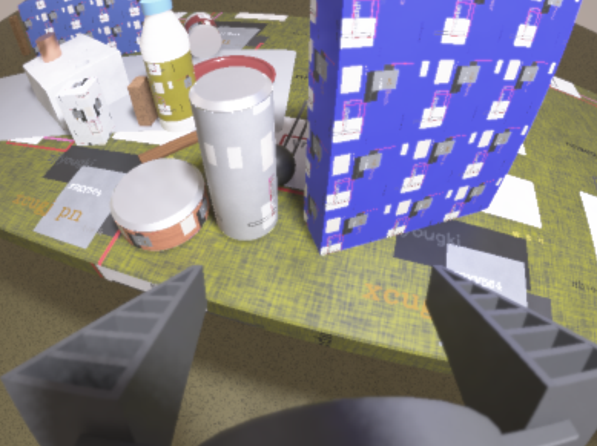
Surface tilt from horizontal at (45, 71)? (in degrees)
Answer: 0
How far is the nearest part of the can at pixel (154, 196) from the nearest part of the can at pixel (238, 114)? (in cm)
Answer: 0.8
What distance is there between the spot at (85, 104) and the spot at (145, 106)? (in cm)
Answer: 6.9
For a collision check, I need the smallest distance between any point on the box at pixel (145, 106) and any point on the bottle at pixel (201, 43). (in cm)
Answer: 14.6
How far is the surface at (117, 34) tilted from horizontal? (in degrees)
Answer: 90
